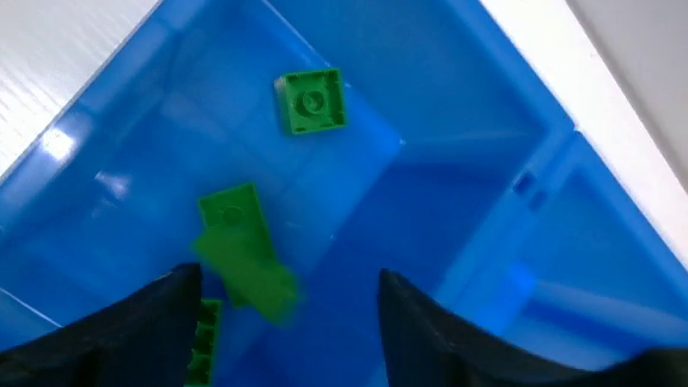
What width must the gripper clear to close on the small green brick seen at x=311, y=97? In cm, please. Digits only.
3.7

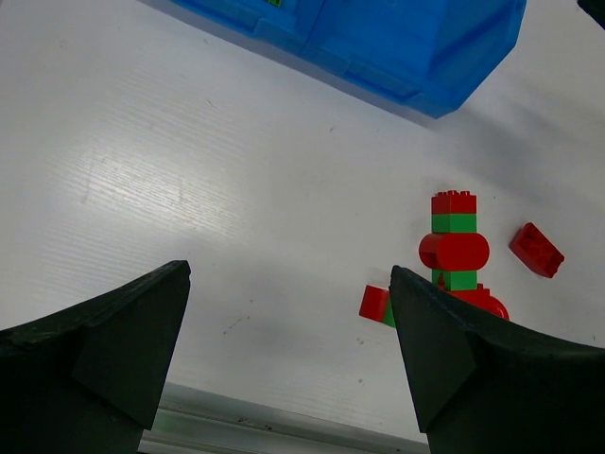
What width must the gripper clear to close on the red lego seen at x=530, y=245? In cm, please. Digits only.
3.6

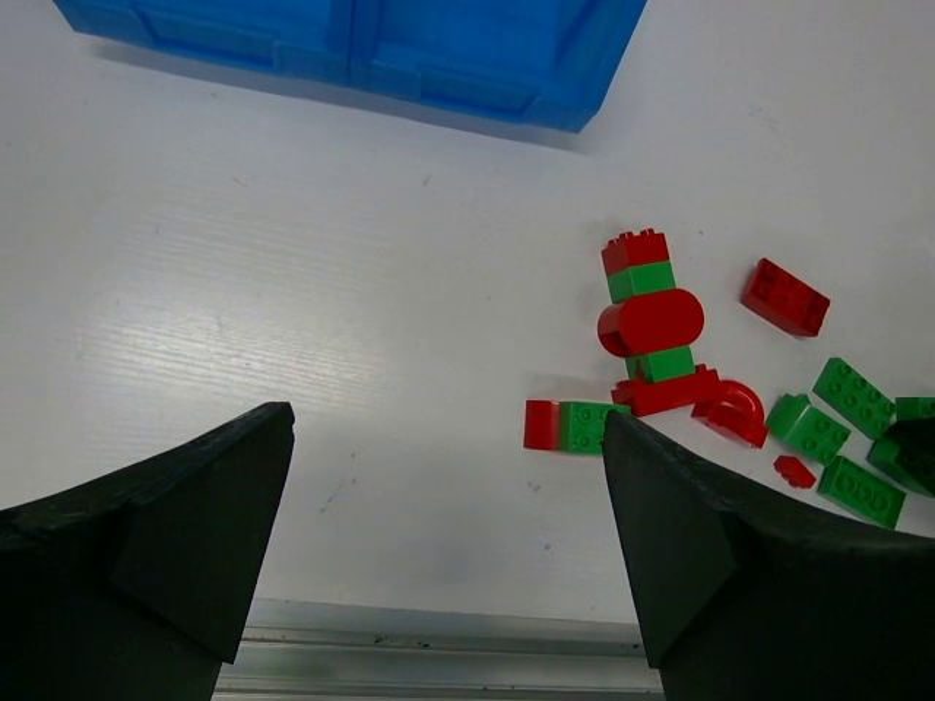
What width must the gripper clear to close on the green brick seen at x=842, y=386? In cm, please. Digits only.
3.0

